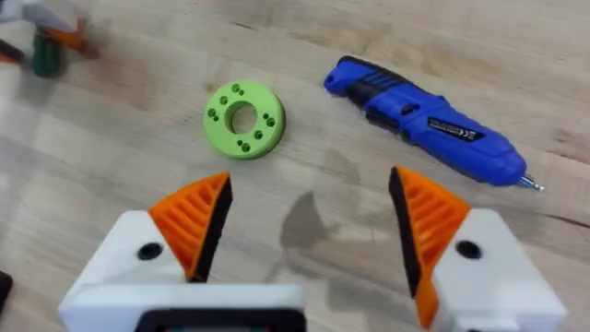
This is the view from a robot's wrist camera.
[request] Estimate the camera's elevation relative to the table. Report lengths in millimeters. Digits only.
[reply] 365
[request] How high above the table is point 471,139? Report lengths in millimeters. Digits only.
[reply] 48
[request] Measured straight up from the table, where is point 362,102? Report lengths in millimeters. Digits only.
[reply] 29
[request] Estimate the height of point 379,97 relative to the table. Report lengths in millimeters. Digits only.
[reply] 36
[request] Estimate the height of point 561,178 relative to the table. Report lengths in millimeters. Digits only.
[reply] 0
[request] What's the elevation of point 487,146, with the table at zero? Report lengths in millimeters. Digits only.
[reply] 47
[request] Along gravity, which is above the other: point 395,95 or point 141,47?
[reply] point 395,95
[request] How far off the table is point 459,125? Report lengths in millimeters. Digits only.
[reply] 48
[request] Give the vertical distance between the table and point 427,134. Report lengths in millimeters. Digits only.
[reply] 40
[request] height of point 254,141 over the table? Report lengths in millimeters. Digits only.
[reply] 20
